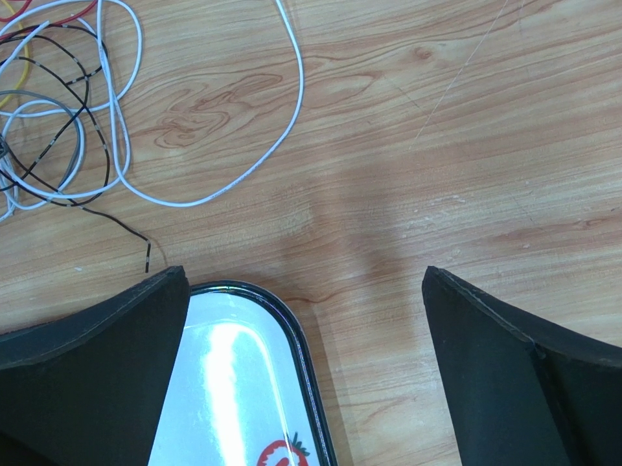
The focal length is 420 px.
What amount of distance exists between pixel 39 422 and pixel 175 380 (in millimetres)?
171

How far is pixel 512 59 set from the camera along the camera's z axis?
23.0 centimetres

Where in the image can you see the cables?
(43, 98)

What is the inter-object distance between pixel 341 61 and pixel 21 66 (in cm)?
19.7

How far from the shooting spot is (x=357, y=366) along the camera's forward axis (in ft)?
0.74

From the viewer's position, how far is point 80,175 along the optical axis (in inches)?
9.63

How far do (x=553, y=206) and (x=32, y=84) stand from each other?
0.31 metres

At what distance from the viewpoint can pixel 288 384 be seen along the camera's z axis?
21.7cm

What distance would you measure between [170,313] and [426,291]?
0.282 ft

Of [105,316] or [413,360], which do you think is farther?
[413,360]

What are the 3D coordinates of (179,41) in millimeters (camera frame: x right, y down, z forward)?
(-78, -114, 246)

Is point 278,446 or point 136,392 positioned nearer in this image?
point 136,392

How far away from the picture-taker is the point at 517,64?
229 mm

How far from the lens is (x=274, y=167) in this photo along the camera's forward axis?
236 millimetres

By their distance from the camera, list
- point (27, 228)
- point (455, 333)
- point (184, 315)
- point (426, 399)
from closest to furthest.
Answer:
1. point (455, 333)
2. point (184, 315)
3. point (426, 399)
4. point (27, 228)

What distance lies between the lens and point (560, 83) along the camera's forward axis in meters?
0.23

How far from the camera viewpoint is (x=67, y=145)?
0.25 metres

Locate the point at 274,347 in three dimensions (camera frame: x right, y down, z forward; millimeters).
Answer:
(-19, 60, 219)
